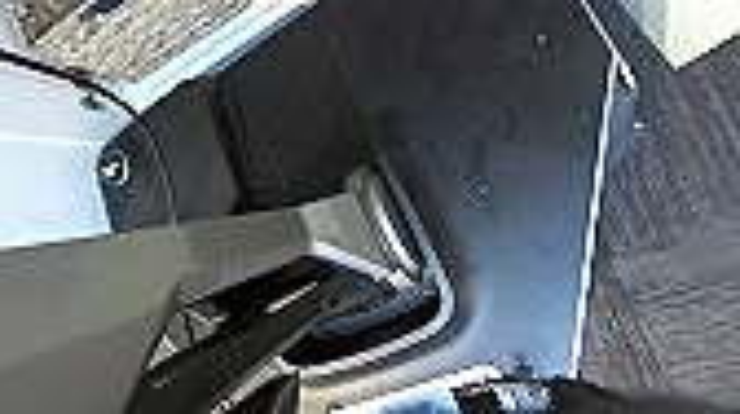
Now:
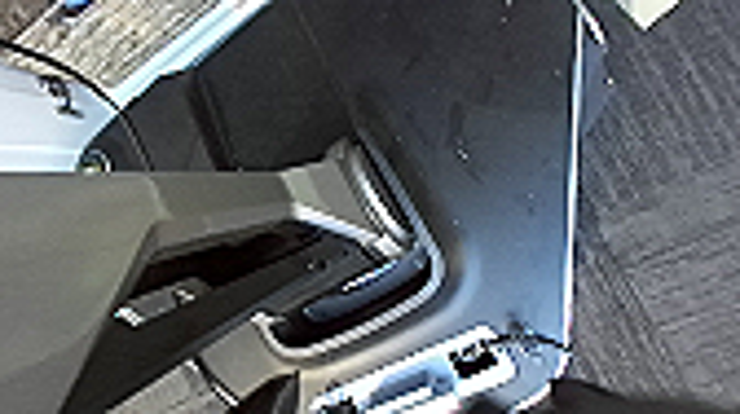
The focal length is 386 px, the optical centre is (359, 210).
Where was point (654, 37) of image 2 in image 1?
[685, 77]
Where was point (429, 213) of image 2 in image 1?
[442, 246]
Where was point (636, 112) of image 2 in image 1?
[660, 150]
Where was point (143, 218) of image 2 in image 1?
[165, 278]
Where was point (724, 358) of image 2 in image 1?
[734, 407]
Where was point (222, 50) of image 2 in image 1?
[247, 59]
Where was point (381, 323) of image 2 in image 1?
[387, 351]
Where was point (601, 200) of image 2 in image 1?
[618, 235]
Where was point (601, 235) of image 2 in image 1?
[614, 271]
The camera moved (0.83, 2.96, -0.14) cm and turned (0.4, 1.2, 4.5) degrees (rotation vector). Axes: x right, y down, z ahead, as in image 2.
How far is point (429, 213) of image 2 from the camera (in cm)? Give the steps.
Same point in image 1: (442, 246)
Lens distortion: small
Corrected for the turn = (442, 246) rotated by (-0.4, -1.2, -4.5) degrees = (436, 242)
Parallax in y = 242 - 213 = 29 px
Pixels from centre = 242 - 210 = 32 px
Depth = (focal length * move down - pixels from centre * move ahead) / parallax = (386 * 2.96 - 32 * (-0.14)) / 29 = (1142.56 - (-4.48)) / 29 = 1147.04 / 29 = 39.6 cm
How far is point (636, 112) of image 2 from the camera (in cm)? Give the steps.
Same point in image 1: (660, 150)
Lens distortion: small
Corrected for the turn = (660, 150) rotated by (-0.4, -1.2, -4.5) degrees = (641, 131)
Parallax in y = 131 - 112 = 19 px
Pixels from centre = 131 - 210 = -79 px
Depth = (focal length * move down - pixels from centre * move ahead) / parallax = (386 * 2.96 - (-79) * (-0.14)) / 19 = (1142.56 - 11.06) / 19 = 1131.5 / 19 = 59.6 cm
